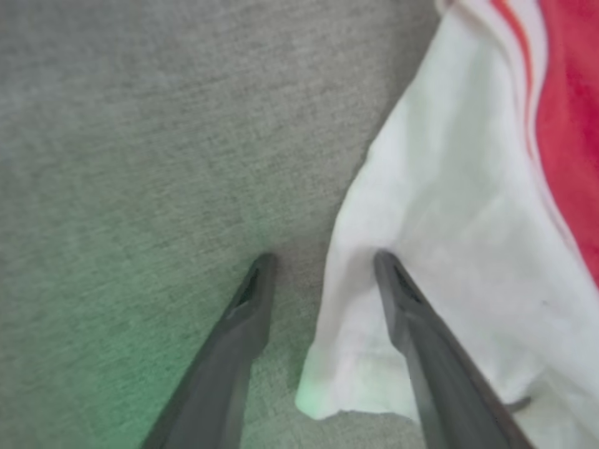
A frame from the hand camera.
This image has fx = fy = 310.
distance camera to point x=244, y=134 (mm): 80
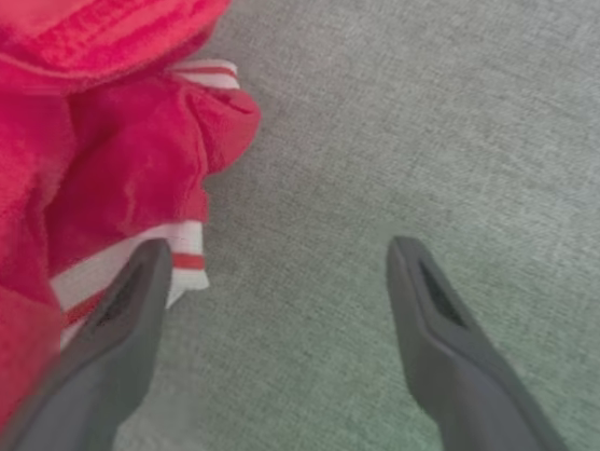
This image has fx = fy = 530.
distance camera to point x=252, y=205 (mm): 150
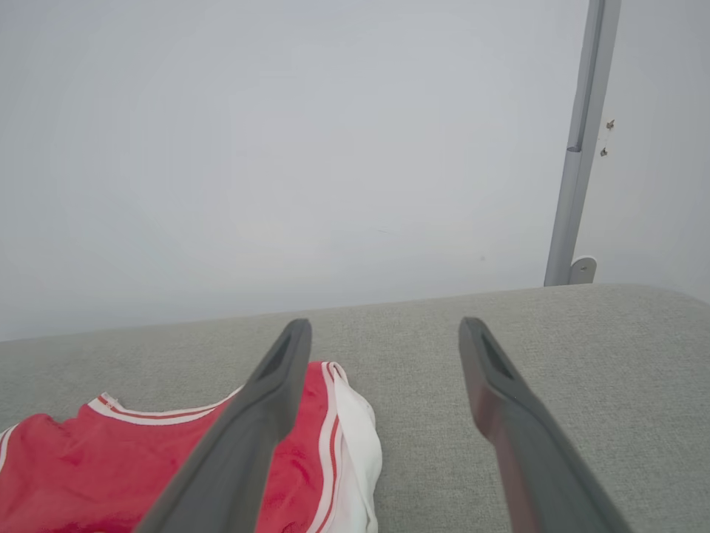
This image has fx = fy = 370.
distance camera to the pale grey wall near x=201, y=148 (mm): 484
